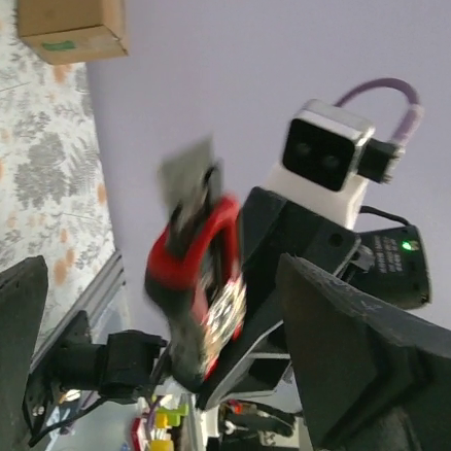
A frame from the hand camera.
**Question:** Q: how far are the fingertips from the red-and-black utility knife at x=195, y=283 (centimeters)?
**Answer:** My estimate: 3 cm.

